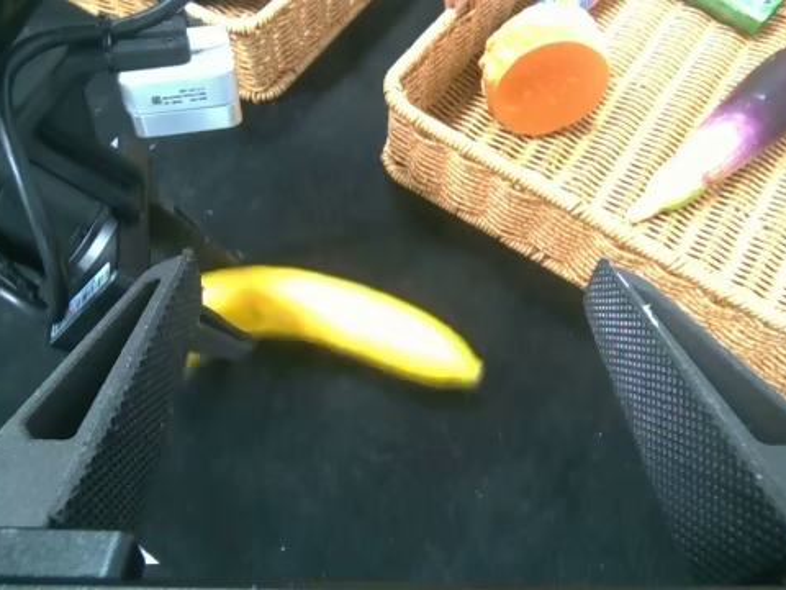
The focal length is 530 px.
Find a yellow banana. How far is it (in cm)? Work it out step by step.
Pixel: (293, 304)
Opposite edges: (334, 350), (353, 282)
Apparent span = √((353 − 334)² + (350 − 282)²) = 71 px
True span ≈ 3.8 cm
Distance = focal length × true span ÷ apparent span = 530 × 3.8 ÷ 71 = 28.4 cm
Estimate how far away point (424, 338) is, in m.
0.280
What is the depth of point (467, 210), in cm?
33.9
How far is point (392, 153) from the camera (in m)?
0.354
